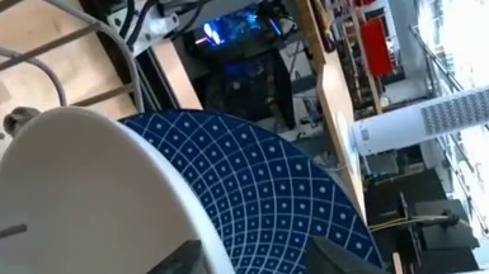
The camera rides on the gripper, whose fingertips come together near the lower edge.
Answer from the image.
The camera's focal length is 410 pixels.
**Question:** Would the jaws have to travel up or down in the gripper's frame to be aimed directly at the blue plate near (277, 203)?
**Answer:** Down.

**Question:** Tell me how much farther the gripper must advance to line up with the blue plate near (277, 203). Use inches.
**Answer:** 3.6 in.

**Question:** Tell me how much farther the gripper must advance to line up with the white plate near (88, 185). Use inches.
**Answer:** 2.6 in.

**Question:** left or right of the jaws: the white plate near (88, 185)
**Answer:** Left.

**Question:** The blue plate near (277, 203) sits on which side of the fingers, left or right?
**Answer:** Right.

